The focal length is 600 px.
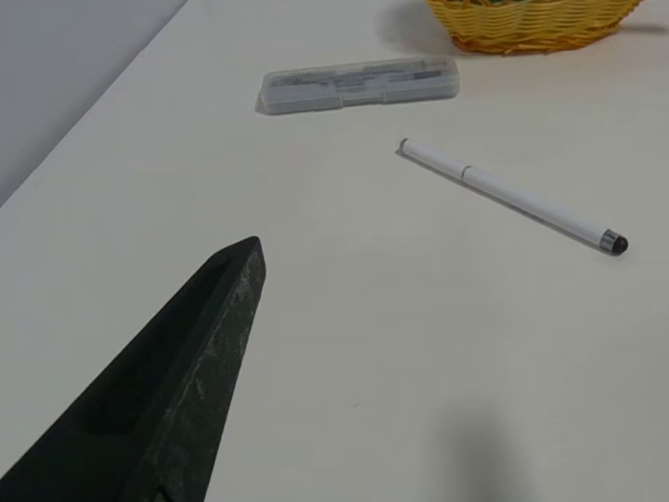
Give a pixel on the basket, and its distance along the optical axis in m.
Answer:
(537, 14), 0.392 m

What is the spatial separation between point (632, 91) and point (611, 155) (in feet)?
0.27

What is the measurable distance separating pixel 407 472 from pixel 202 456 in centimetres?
11.8

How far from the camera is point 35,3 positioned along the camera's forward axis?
1.312ft

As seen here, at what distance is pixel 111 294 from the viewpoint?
0.29m

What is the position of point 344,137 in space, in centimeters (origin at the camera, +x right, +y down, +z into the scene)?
(0.8, -6.8, 36.5)

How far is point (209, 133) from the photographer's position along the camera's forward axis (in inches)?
15.48

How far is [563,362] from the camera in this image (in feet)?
0.71

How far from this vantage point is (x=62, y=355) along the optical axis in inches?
10.37

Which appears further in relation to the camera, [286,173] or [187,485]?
[286,173]

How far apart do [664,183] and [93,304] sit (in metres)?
0.28

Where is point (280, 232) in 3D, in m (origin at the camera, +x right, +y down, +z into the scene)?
(-0.025, -0.009, 0.304)

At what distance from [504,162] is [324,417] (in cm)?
18.1

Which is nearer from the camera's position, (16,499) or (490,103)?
(16,499)

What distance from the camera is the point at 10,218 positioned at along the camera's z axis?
0.35m

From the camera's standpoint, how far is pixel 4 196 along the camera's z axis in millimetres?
373

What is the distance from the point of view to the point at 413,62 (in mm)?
399

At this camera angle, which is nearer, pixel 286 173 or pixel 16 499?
pixel 16 499
